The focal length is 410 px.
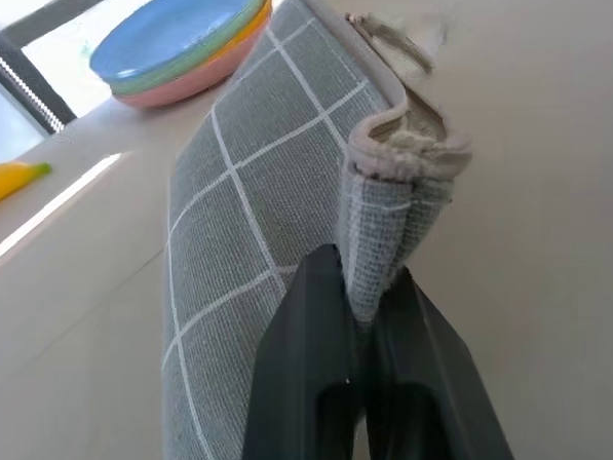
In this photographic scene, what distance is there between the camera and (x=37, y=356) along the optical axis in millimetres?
212

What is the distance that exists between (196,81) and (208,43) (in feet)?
0.12

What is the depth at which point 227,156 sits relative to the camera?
132 mm

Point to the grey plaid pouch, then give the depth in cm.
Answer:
[277, 185], 11.7 cm

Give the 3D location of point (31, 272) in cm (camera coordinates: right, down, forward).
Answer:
(-19.6, 3.0, 28.6)

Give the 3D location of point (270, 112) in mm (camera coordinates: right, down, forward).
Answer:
(-12, -38, 132)

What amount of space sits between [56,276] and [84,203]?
0.09 m

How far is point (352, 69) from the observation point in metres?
0.12

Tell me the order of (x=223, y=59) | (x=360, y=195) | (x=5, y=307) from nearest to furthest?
1. (x=360, y=195)
2. (x=5, y=307)
3. (x=223, y=59)

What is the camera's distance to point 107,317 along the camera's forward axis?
211 mm

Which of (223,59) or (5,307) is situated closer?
(5,307)

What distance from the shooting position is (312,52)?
0.13m

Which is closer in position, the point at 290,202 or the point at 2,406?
the point at 290,202

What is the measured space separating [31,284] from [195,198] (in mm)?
212

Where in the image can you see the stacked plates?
(179, 41)

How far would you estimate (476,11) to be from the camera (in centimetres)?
27.8

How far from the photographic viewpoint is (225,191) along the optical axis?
4.89 inches

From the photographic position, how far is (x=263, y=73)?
0.14 m
